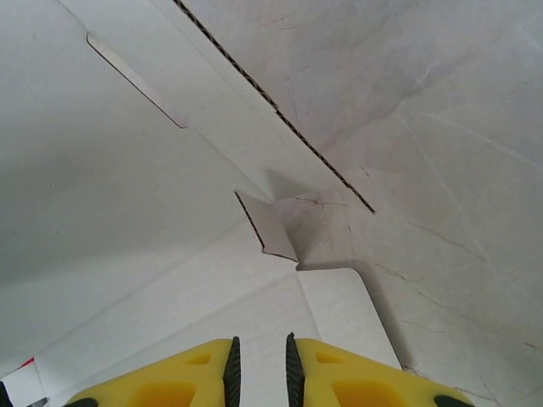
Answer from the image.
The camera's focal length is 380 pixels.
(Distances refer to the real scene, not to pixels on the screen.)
Q1. Please determine how far apart the spot at (361, 259) and the spot at (462, 360) are.
A1. approximately 4.2 cm

Q2. The spot at (439, 72) is how far from the camera?
A2. approximately 12.0 cm

Q3. How long would a straight line from the spot at (459, 64) to the spot at (437, 182) be?
A3. approximately 3.6 cm

Q4. Guess how far the spot at (459, 64) is from the lens.
A4. approximately 11.6 cm

